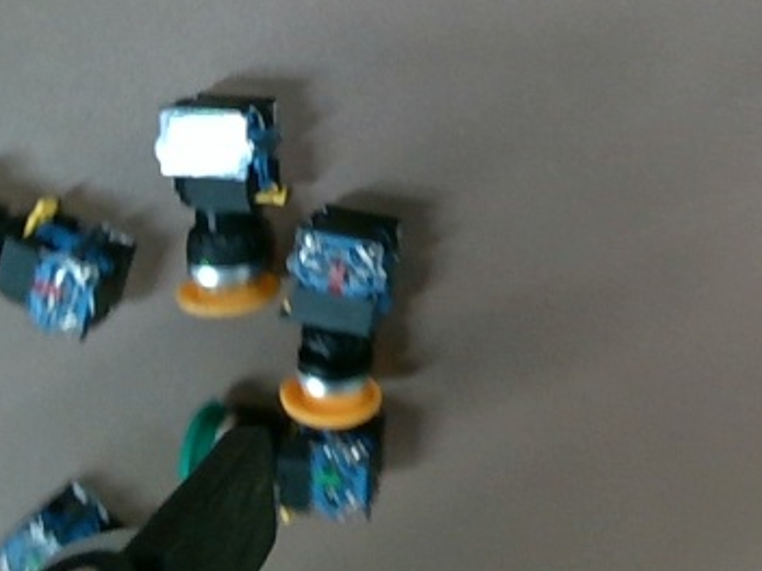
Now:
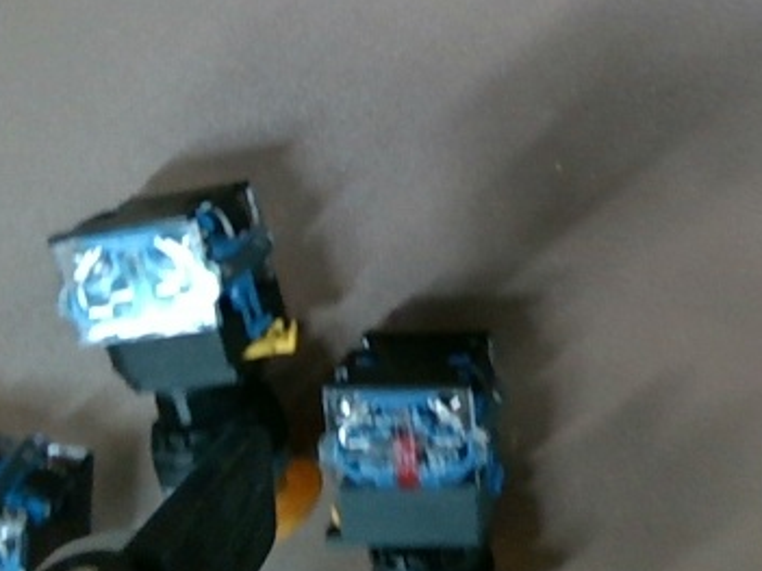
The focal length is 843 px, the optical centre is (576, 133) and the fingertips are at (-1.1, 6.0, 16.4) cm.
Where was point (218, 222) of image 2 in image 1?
[256, 119]
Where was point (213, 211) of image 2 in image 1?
[255, 112]
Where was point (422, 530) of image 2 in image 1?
[336, 321]
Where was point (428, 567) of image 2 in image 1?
[335, 344]
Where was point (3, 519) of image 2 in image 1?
[85, 265]
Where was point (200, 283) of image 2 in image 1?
[241, 152]
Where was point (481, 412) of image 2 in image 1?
[385, 261]
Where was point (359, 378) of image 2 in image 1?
[319, 226]
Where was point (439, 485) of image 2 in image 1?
[352, 296]
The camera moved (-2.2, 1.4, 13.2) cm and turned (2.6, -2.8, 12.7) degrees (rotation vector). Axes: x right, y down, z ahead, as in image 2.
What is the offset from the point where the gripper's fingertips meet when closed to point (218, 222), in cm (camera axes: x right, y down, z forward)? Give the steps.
Match in image 1: (256, 119)
Lens distortion: small
Without the rotation = (256, 119) rotated by (-2.6, 2.8, -12.7) degrees = (310, 222)
Disparity in x = 310 - 218 = 92 px
Pixels from centre = 310 - 576 = -266 px
Depth = (focal length × move right - pixels from centre × move ahead) / disparity = (843 × (-2.2) - (-266) × 13.2) / 92 = (-1854.6 - (-3511.2)) / 92 = 1656.6 / 92 = 18.0 cm
Right of the camera = (x - centre x) × depth / focal length = (218 - 576) × 18.0 / 843 = -7.6 cm
Down from the camera = (y - centre y) × depth / focal length = (222 - 133) × 18.0 / 843 = 1.9 cm
Offset = (right, down, depth) - fingertips = (-7.6, 1.9, 18.0) - (-1.1, 6.0, 16.4) = (-6.5, -4.1, 1.6) cm
Would closing now pinch that exact spot? no
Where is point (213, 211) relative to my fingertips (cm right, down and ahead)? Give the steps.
Match in image 1: (255, 112)
Lens distortion: small
Without the rotation = (255, 112) rotated by (-2.6, 2.8, -12.7) degrees = (308, 215)
Disparity in x = 308 - 213 = 95 px
Pixels from centre = 308 - 576 = -268 px
Depth = (focal length × move right - pixels from centre × move ahead) / disparity = (843 × (-2.2) - (-268) × 13.2) / 95 = (-1854.6 - (-3537.6)) / 95 = 1683 / 95 = 17.7 cm
Right of the camera = (x - centre x) × depth / focal length = (213 - 576) × 17.7 / 843 = -7.6 cm
Down from the camera = (y - centre y) × depth / focal length = (211 - 133) × 17.7 / 843 = 1.6 cm
Offset = (right, down, depth) - fingertips = (-7.6, 1.6, 17.7) - (-1.1, 6.0, 16.4) = (-6.5, -4.4, 1.3) cm
Would closing now pinch that exact spot? no
